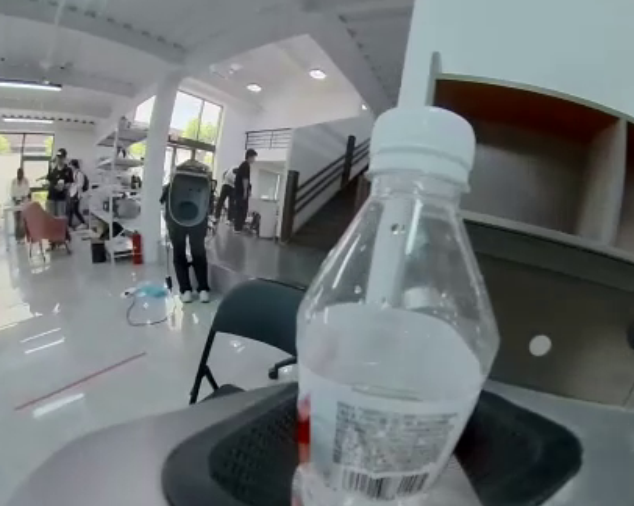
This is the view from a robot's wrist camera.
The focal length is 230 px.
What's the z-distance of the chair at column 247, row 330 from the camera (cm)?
Maybe 70 centimetres.

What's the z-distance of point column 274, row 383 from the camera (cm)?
Maybe 133 centimetres.

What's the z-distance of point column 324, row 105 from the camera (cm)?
Maybe 439 centimetres.

